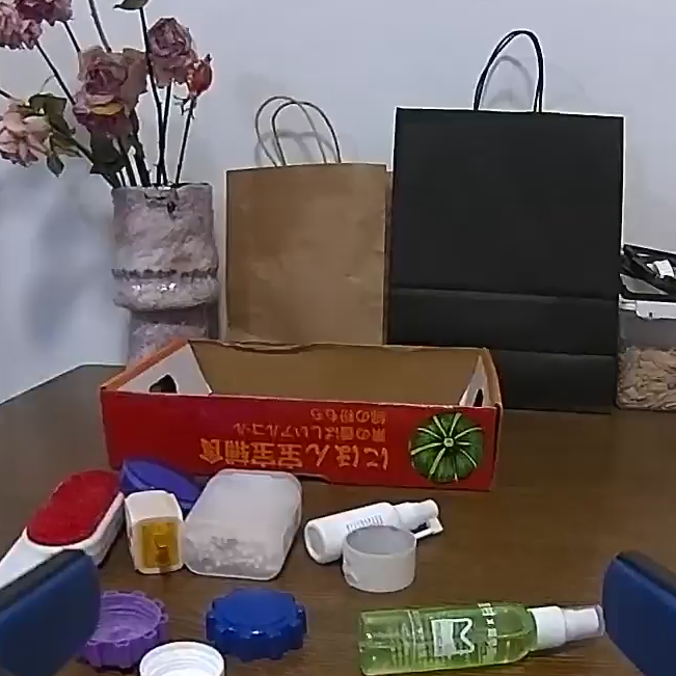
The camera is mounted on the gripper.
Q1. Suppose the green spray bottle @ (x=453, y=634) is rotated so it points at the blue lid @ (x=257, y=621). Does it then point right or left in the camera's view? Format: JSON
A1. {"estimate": "left"}

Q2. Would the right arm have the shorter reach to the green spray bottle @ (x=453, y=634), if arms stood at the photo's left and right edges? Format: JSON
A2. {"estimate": "yes"}

